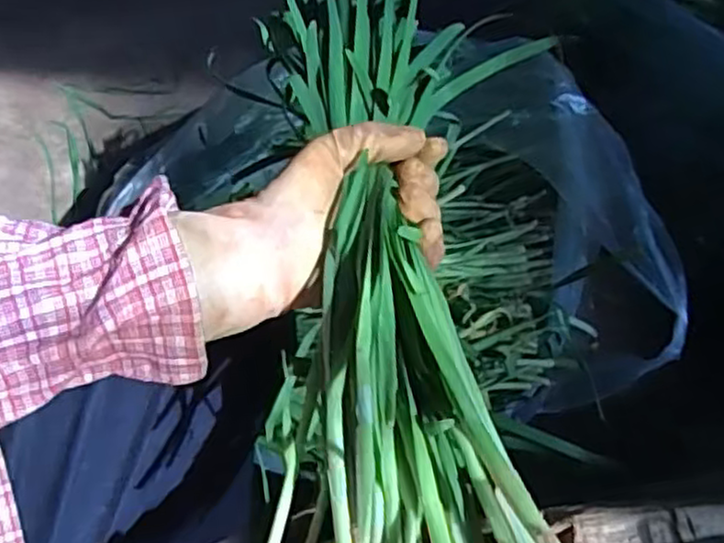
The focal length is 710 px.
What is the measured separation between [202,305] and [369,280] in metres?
0.09

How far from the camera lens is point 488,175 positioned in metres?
0.75

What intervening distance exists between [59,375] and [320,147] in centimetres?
17.7

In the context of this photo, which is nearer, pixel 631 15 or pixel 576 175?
pixel 576 175

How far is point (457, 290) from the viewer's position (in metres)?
0.65

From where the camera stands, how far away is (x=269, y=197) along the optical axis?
1.208 ft

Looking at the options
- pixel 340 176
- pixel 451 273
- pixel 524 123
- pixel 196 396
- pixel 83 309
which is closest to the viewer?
pixel 83 309

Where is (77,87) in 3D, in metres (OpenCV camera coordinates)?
(-0.468, -0.303, 1.136)

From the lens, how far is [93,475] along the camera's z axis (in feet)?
1.38

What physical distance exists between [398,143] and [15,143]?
2.959ft

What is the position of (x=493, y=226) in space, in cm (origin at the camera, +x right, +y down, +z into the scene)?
(12.6, -4.4, 70.8)

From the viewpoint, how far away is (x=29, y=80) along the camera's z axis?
1.15 m

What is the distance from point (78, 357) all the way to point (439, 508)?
0.18 metres

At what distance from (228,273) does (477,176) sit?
44.7 centimetres

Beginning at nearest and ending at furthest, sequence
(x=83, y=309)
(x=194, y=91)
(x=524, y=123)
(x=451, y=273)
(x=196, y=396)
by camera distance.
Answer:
(x=83, y=309) < (x=196, y=396) < (x=451, y=273) < (x=524, y=123) < (x=194, y=91)

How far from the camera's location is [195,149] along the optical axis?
2.360ft

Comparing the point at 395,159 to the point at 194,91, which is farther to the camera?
the point at 194,91

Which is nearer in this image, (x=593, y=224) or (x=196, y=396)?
(x=196, y=396)

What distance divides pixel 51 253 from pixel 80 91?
89.6 cm

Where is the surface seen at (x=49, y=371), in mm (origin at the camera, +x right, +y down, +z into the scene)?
(-152, 49, 334)

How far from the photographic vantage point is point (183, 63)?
1154mm

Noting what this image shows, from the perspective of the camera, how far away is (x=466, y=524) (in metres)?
0.32

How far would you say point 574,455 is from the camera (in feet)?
1.97
